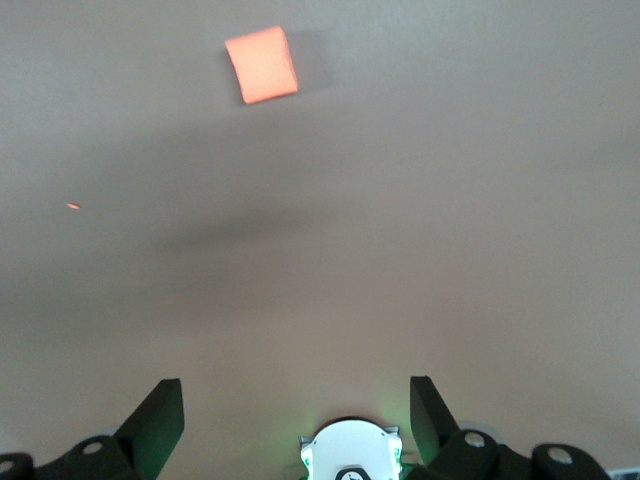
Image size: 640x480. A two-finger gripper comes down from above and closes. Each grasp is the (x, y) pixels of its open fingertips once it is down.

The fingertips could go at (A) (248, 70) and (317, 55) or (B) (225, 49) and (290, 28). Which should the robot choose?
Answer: B

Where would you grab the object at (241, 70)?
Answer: [[232, 76], [300, 57]]

